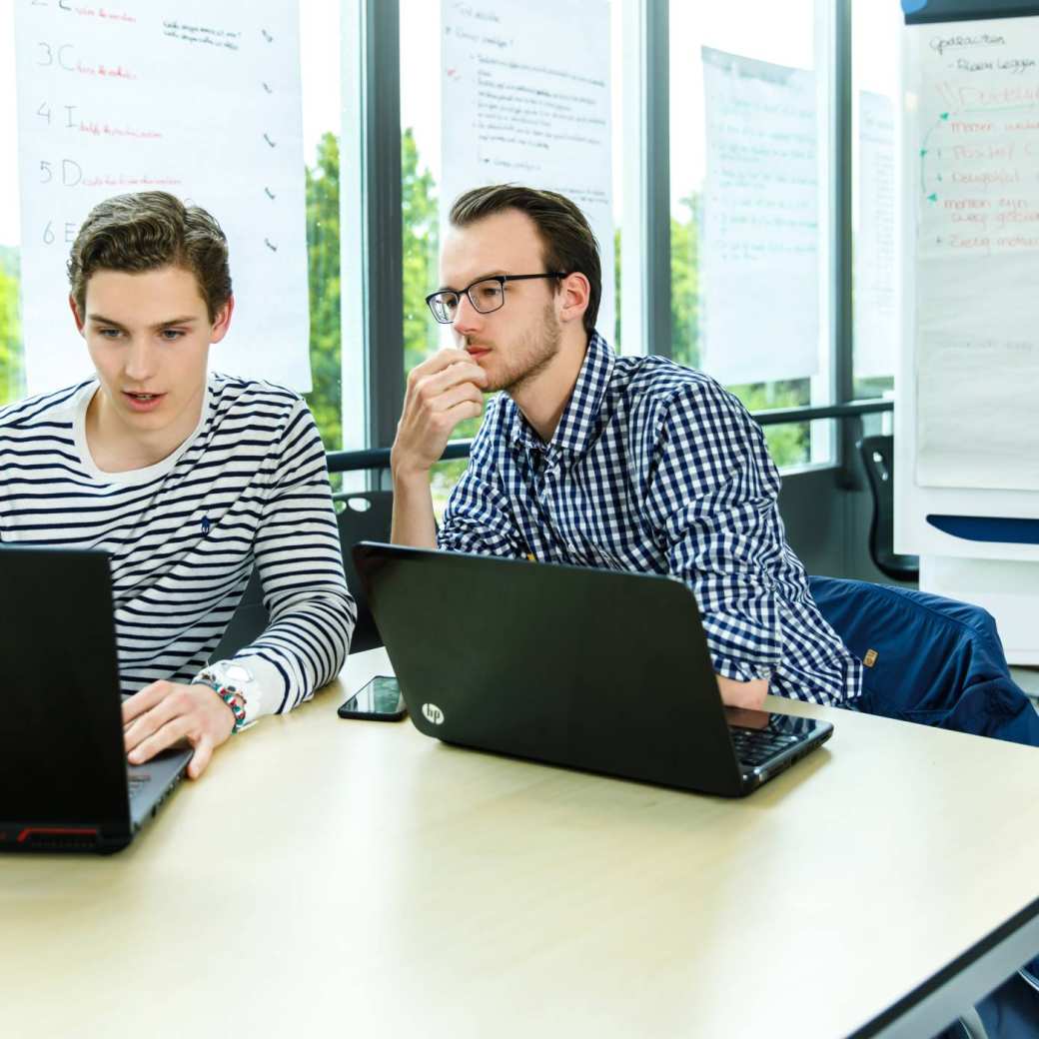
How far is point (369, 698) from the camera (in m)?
1.482
